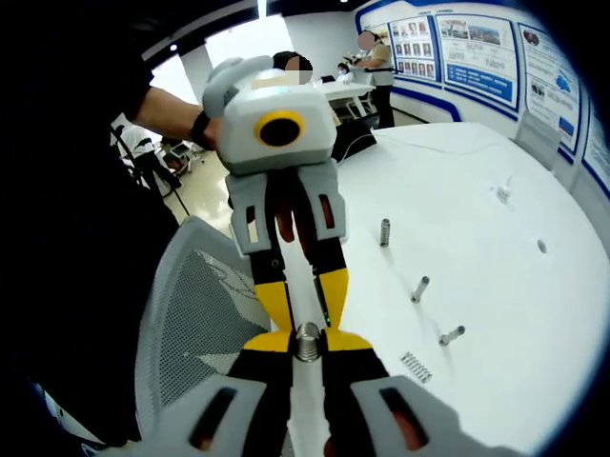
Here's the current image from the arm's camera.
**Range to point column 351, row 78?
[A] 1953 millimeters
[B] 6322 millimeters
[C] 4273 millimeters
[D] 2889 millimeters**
[A]

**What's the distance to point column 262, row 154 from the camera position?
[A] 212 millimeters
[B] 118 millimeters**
[B]

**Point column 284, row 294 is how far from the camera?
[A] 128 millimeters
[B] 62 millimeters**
[A]

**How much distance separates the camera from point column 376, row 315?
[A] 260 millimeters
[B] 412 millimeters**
[A]

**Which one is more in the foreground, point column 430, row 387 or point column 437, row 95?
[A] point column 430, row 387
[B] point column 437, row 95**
[A]

